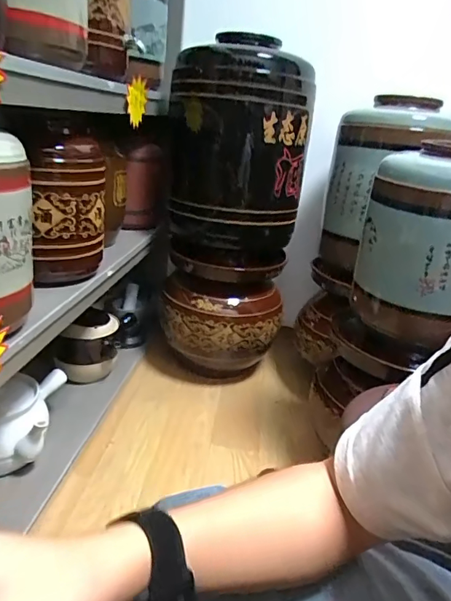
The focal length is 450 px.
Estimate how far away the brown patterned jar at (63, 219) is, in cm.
86.9
